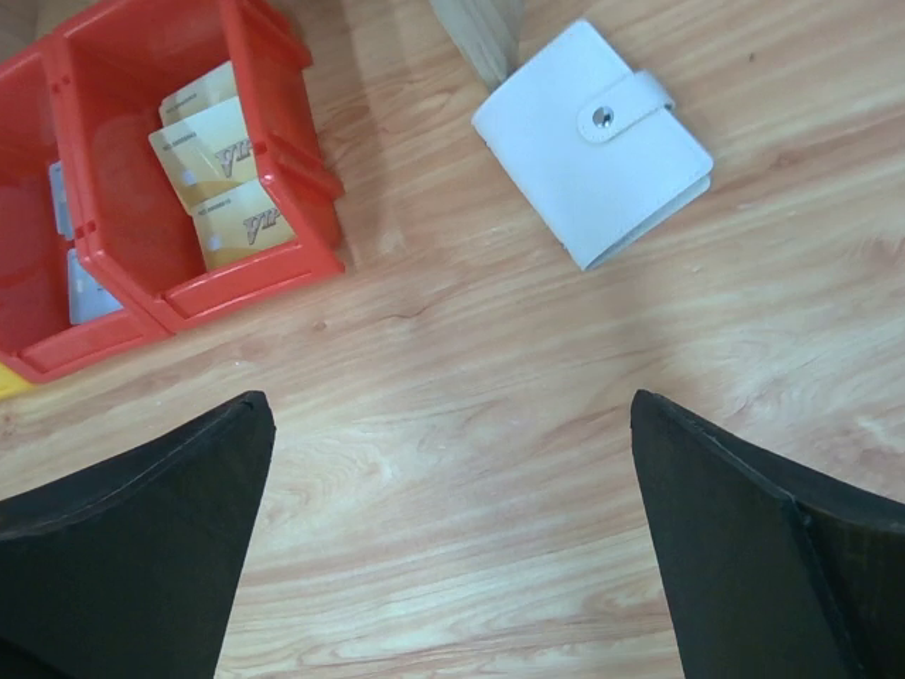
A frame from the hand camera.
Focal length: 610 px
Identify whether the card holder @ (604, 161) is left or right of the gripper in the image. right
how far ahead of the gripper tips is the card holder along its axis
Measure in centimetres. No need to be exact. 17
